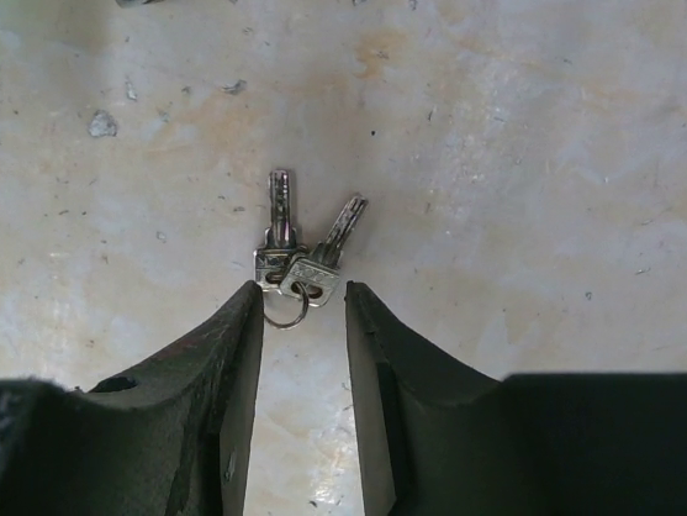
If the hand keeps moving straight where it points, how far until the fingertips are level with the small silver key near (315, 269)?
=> Around 8 millimetres
